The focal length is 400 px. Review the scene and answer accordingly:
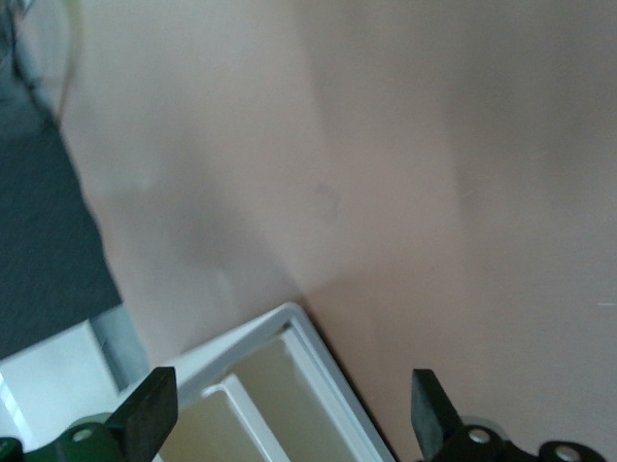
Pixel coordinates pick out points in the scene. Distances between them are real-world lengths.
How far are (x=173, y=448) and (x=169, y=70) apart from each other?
0.308m

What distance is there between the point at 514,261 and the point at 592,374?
2.80 inches

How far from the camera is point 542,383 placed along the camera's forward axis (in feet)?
0.736

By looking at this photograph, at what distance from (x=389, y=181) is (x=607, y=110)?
115 mm

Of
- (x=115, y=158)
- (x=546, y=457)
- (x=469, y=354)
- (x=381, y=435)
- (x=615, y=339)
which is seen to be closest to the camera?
(x=546, y=457)

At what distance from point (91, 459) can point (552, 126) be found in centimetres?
21.0

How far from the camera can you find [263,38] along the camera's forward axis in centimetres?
27.8

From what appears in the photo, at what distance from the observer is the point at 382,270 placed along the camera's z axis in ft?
0.909

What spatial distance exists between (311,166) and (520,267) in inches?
5.96

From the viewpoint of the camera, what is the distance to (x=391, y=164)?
0.797 feet

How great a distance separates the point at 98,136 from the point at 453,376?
49.8 centimetres

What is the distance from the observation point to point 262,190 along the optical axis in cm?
33.5

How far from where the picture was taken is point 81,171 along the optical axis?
0.602 metres

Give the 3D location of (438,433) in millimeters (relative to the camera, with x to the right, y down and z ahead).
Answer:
(38, 60, 115)

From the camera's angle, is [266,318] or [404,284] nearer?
[404,284]

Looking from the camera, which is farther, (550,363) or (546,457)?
(550,363)

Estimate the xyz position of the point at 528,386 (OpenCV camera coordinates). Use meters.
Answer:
(0.132, 0.093, 0.231)

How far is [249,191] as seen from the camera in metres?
0.347

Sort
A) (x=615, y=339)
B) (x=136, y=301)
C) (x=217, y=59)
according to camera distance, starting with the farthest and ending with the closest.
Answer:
(x=136, y=301)
(x=217, y=59)
(x=615, y=339)

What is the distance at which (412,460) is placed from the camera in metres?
0.326

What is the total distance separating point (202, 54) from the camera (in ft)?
1.070

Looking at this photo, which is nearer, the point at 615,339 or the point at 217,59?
the point at 615,339

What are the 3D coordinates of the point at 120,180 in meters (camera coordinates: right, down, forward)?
(-0.243, -0.065, 0.520)
